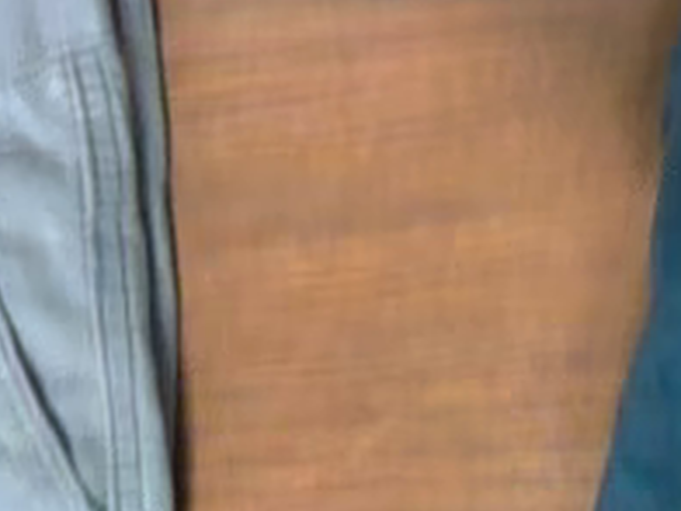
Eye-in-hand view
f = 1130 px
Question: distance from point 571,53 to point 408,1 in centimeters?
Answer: roughly 5.4 cm

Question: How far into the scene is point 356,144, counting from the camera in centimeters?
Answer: roughly 35.3 cm

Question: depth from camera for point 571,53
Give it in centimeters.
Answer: roughly 33.0 cm

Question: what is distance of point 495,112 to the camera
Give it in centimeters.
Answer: roughly 33.7 cm

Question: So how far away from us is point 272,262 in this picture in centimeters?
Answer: roughly 35.7 cm

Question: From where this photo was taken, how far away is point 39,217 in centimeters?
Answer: roughly 35.6 cm

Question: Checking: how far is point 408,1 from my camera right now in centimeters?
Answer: roughly 35.3 cm

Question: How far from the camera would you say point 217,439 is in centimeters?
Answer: roughly 35.4 cm

